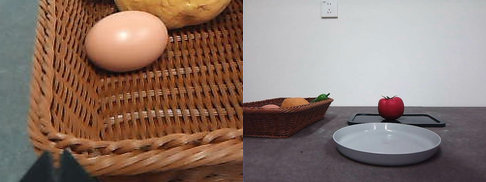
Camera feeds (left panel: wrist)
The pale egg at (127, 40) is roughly 5.8 centimeters across.
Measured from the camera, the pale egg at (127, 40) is 29.8 centimeters away.
